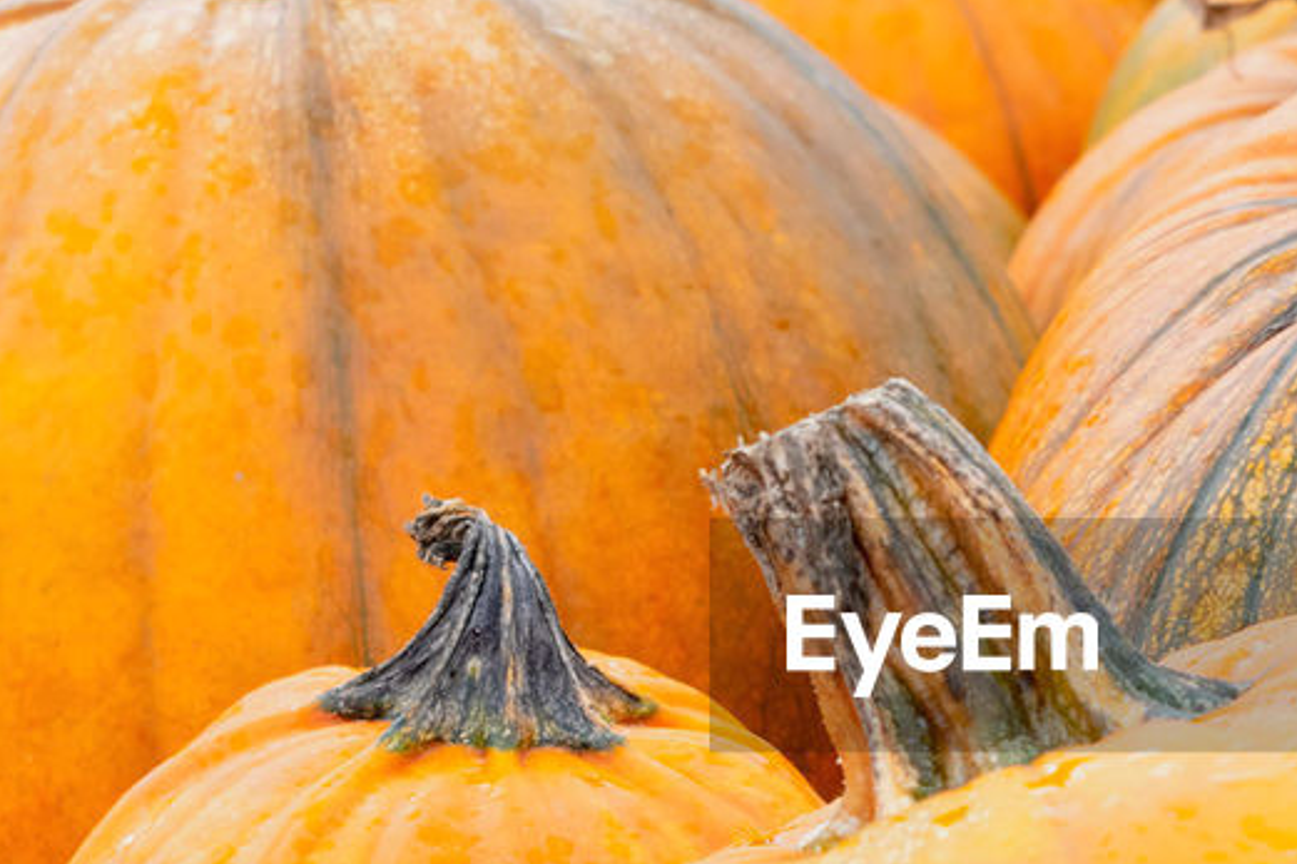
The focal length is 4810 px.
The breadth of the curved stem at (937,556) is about 4 cm.
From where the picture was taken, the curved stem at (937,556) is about 69 cm away.
